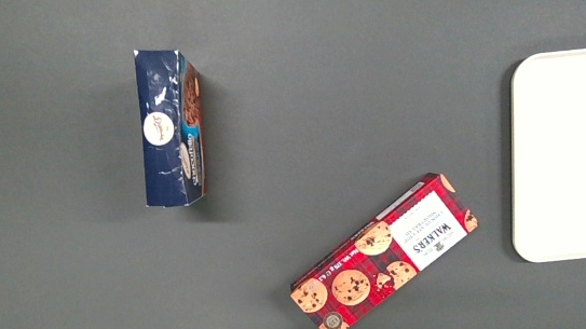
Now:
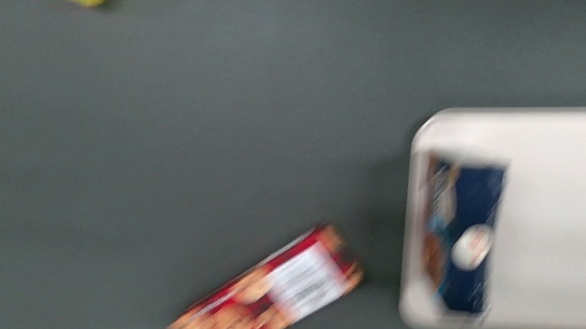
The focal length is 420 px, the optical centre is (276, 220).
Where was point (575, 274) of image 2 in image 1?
out of view
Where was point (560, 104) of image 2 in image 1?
out of view
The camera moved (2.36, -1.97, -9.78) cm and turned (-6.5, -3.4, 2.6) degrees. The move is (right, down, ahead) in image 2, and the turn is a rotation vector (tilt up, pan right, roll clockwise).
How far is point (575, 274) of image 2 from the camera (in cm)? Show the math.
Same point in image 1: out of view, so can't triangulate
Depth by eye ~ 46.9 cm
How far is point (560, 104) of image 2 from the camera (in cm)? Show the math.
Same point in image 1: out of view, so can't triangulate
Depth by eye ~ 42.7 cm
